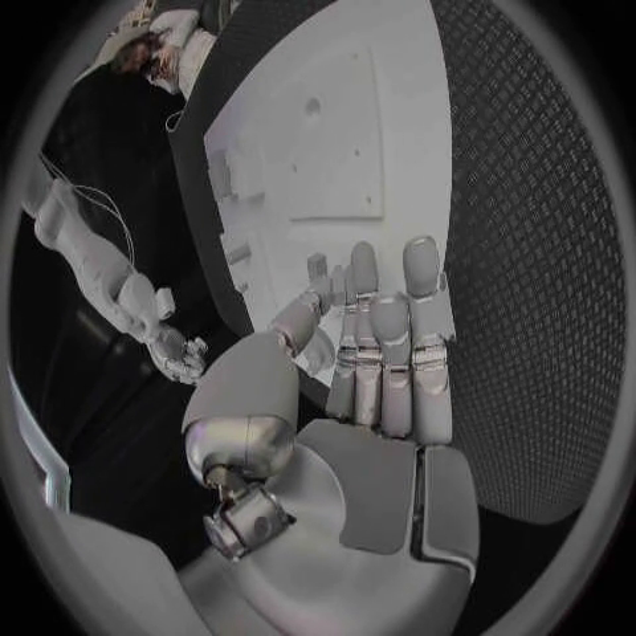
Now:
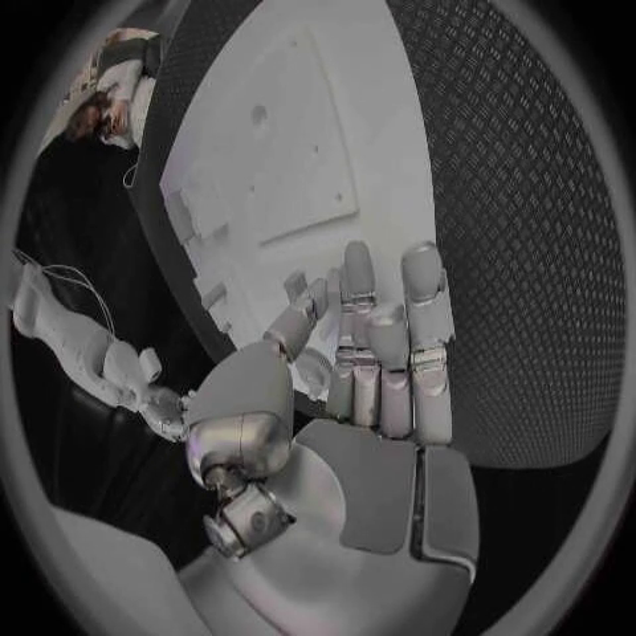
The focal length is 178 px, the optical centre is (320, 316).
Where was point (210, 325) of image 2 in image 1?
[226, 281]
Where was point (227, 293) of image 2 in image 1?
[251, 255]
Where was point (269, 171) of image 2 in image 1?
[312, 158]
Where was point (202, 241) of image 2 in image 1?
[236, 202]
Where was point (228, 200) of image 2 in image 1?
[269, 172]
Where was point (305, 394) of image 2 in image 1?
[305, 370]
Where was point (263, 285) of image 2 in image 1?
[286, 257]
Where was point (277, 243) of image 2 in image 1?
[307, 223]
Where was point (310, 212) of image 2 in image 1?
[342, 205]
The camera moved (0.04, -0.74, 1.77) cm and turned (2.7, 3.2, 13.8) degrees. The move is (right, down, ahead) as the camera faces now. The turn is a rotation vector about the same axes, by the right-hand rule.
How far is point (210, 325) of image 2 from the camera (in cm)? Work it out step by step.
Same point in image 1: (226, 281)
Lens distortion: too large to triangulate
Depth by eye ≈ 43.0 cm
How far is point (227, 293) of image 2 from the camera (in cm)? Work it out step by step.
Same point in image 1: (251, 255)
Lens distortion: too large to triangulate
Depth by eye ≈ 24.2 cm
